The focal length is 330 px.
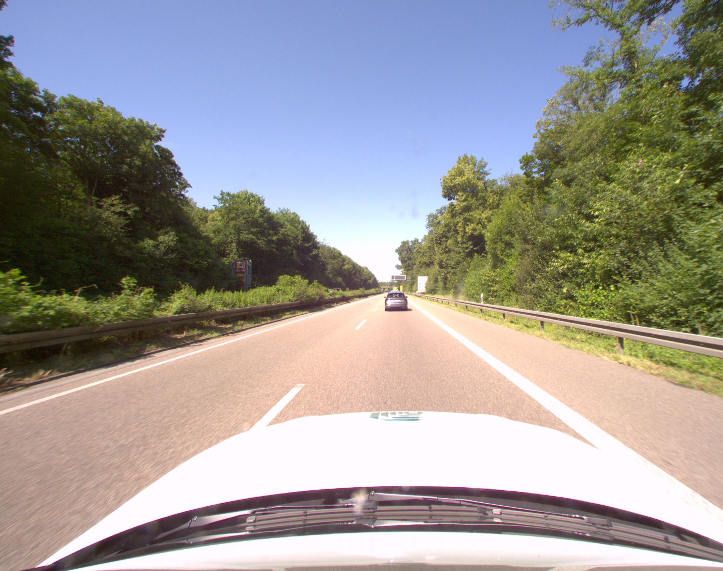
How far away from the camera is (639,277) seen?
371 inches

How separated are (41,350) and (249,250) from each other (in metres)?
53.5

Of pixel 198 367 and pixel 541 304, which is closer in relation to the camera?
pixel 198 367

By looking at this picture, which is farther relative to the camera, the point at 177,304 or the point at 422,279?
the point at 422,279

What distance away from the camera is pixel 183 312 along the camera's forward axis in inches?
455

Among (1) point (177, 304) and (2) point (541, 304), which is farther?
(2) point (541, 304)

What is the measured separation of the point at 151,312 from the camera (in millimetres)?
9529

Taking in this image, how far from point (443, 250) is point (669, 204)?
121ft

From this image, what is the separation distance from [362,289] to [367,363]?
6233cm

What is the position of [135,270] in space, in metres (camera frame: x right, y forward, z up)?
(-20.57, 32.17, 1.31)

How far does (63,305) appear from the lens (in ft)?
24.0

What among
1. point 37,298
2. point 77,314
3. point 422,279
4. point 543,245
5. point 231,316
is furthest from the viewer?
point 422,279

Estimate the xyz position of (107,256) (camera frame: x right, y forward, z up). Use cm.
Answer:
(-2212, 3095, 253)

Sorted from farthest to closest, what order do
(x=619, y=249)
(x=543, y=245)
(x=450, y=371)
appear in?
(x=543, y=245), (x=619, y=249), (x=450, y=371)

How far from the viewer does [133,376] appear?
643cm

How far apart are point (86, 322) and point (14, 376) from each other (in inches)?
69.0

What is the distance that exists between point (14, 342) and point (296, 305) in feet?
54.8

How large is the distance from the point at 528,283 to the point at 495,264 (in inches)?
314

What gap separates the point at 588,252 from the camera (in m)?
12.7

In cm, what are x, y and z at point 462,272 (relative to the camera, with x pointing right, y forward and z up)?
(1249, 3885, 154)

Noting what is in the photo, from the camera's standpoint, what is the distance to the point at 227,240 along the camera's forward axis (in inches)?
2220

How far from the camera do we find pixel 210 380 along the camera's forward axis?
19.7 ft

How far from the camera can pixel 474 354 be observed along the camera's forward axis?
752 centimetres
